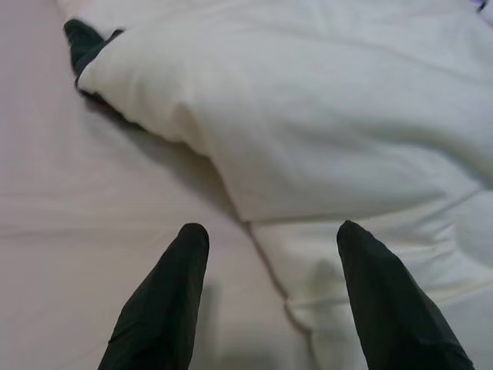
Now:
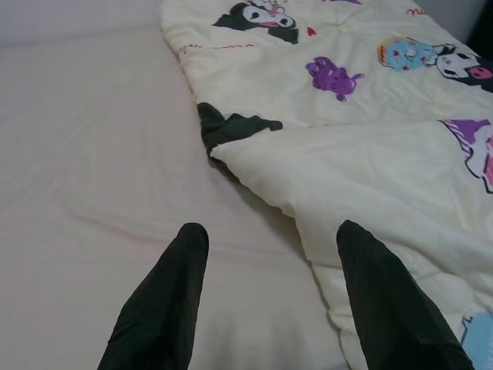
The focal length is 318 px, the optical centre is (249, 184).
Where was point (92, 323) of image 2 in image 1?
out of view
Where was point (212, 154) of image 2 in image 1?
[80, 86]
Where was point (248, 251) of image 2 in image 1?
[146, 224]
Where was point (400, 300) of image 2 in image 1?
on the gripper
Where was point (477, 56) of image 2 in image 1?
out of view
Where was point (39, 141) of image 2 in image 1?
out of view
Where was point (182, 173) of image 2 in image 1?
[42, 125]
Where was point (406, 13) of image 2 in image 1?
out of view
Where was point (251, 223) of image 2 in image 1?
[152, 182]
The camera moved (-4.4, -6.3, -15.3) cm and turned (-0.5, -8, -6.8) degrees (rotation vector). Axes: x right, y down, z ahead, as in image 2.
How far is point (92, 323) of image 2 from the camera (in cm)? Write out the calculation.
In image 1: out of view, so can't triangulate
Depth ≈ 34.2 cm
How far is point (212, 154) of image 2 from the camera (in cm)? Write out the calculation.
In image 1: (80, 86)
Lens distortion: small
With the camera's turn undone = (80, 86) rotated by (0.5, 8, 6.8) degrees = (145, 73)
Disparity in y = 73 - 154 = -81 px
Pixels from centre = 73 - 184 = -111 px
Depth = (focal length × move down - pixels from centre × move ahead) / disparity = (318 × (-6.3) - (-111) × (-15.3)) / (-81) = (-2003.4 - 1698.3) / (-81) = -3701.7 / (-81) = 45.7 cm
